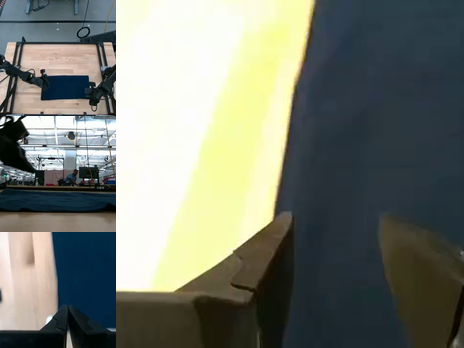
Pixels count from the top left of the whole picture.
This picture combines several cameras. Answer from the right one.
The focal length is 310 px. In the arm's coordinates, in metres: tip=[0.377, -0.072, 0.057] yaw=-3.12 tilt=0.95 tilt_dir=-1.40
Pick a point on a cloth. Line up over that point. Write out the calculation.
Cloth: at (460, 126)
Where the gripper would land: (353, 282)
Gap right in the image: about 0.074 m
Gap up in the image: about 0.087 m
Image right, in the arm's axes = (cos(yaw), sin(yaw)) = (cos(-3.12), sin(-3.12)) = (-1.000, -0.022)
Image up, in the arm's axes = (-sin(yaw), cos(yaw)) = (0.022, -1.000)
Move = gap right * image right + gap up * image up = 0.074 * (-1.000, -0.022) + 0.087 * (0.022, -1.000) = (-0.072, -0.089) m
Target = tip + move = (0.377, -0.072) + (-0.072, -0.089) = (0.305, -0.161) m
Distance to move = sqrt((-0.072)^2 + (-0.089)^2) = 0.114 m
Lined up already (within 0.02 m)? 0.114 >= 0.02, so no
